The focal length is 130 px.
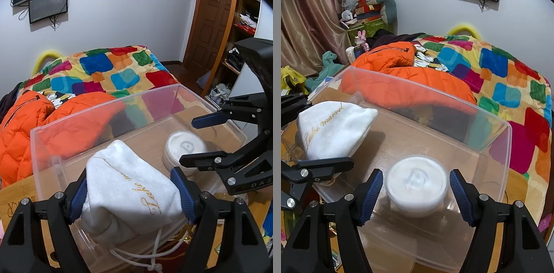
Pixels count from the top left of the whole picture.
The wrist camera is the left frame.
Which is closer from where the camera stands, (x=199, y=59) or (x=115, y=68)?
(x=115, y=68)

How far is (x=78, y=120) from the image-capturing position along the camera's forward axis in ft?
0.49

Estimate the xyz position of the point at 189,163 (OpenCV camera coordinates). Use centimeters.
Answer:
(5.8, 3.0, 13.1)

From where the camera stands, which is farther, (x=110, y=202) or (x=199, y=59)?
(x=199, y=59)

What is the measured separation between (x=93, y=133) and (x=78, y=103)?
138 millimetres

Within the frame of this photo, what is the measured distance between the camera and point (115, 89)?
558 mm

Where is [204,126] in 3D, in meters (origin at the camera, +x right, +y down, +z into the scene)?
(0.099, -0.014, 0.171)

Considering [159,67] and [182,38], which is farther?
[182,38]

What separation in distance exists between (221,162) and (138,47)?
0.76 m

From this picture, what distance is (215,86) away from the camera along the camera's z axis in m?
1.26

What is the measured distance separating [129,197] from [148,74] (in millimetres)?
598

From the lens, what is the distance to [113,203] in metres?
0.07

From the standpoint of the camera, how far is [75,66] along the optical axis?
1.827 feet

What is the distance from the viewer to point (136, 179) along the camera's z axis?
0.09 meters

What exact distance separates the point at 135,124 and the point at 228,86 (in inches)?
65.57

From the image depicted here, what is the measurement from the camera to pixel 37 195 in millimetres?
135

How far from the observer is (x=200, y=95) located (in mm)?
1525
